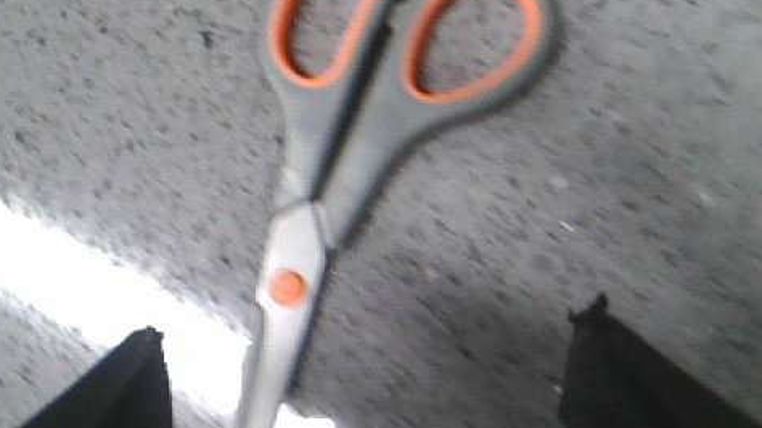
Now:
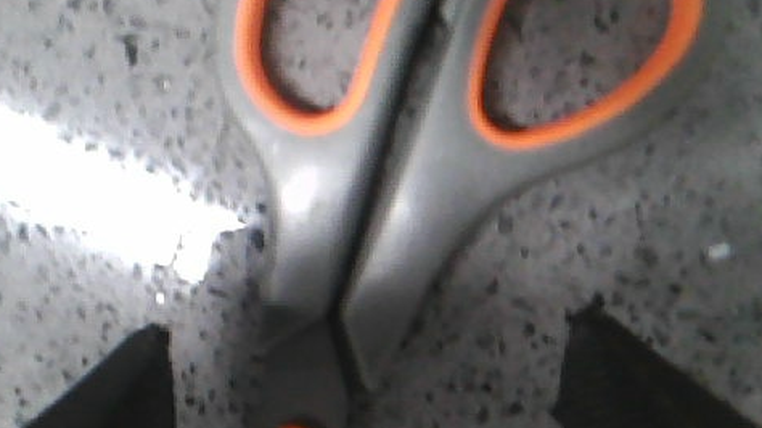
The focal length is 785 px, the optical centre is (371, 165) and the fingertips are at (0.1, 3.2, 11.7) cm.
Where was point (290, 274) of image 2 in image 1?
[291, 173]
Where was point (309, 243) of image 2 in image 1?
[303, 153]
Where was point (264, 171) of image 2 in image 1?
[280, 112]
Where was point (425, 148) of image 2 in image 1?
[376, 100]
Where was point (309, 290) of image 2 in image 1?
[301, 183]
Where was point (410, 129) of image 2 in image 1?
[368, 89]
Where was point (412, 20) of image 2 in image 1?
[372, 26]
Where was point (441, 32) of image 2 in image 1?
[389, 37]
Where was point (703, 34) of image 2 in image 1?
[545, 44]
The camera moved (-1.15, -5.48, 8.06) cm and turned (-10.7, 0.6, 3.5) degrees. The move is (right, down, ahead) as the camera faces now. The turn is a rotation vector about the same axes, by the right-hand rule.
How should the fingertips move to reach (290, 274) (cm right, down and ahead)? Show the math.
In image 1: (291, 173)
Lens distortion: small
Without the rotation = (291, 173) rotated by (10.7, -0.6, -3.5) degrees = (278, 30)
Shift in y = 30 - 274 = -244 px
Pixels from centre = 30 - 165 = -135 px
Depth = (focal length * move down - pixels from centre * move ahead) / shift = (785 * (-5.48) - (-135) * 8.06) / (-244) = (-4301.8 - (-1088.1)) / (-244) = -3213.7 / (-244) = 13.2 cm
Right of the camera = (x - centre x) * depth / focal length = (290 - 371) * 13.2 / 785 = -1.4 cm
Down from the camera = (y - centre y) * depth / focal length = (274 - 165) * 13.2 / 785 = 1.8 cm
From the fingertips = (right, down, depth) - fingertips = (-1.4, 1.8, 13.2) - (0.1, 3.2, 11.7) = (-1.5, -1.4, 1.5) cm
If I closed now, would that point be between the fingertips? no
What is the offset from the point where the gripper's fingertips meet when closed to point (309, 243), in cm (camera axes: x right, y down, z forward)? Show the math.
In image 1: (303, 153)
Lens distortion: small
Without the rotation = (303, 153) rotated by (10.7, -0.6, -3.5) degrees = (288, 9)
Shift in y = 9 - 243 = -234 px
Pixels from centre = 9 - 165 = -156 px
Depth = (focal length * move down - pixels from centre * move ahead) / shift = (785 * (-5.48) - (-156) * 8.06) / (-234) = (-4301.8 - (-1257.36)) / (-234) = -3044.44 / (-234) = 13.0 cm
Right of the camera = (x - centre x) * depth / focal length = (309 - 371) * 13.0 / 785 = -1.0 cm
Down from the camera = (y - centre y) * depth / focal length = (243 - 165) * 13.0 / 785 = 1.3 cm
From the fingertips = (right, down, depth) - fingertips = (-1.0, 1.3, 13.0) - (0.1, 3.2, 11.7) = (-1.1, -1.9, 1.3) cm
If I closed now, would that point be between the fingertips? no
